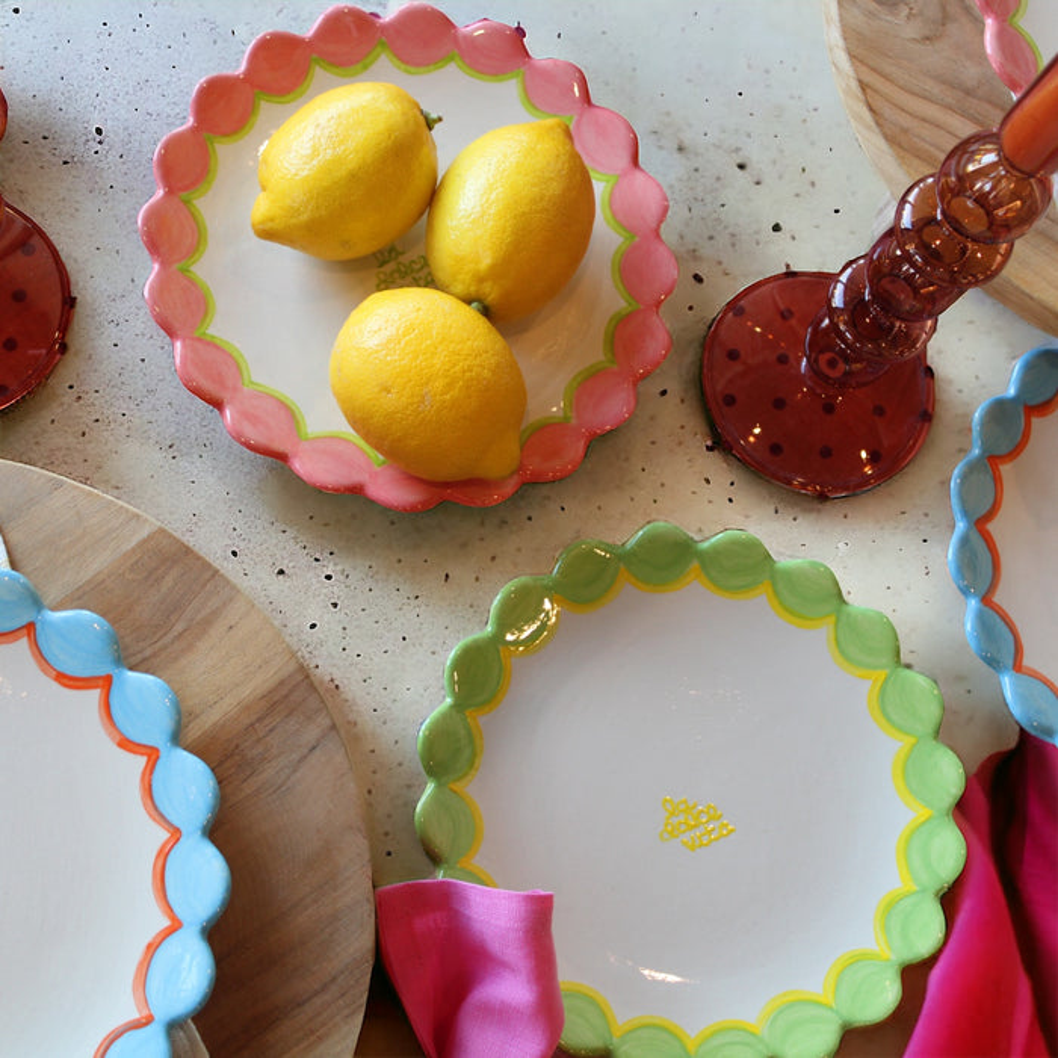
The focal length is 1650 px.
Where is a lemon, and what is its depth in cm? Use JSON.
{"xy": [511, 218], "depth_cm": 61.8}
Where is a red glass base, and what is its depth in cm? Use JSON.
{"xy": [801, 402], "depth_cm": 69.5}
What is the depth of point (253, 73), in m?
0.67
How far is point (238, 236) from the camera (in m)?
0.67
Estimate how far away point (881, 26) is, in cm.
59.6
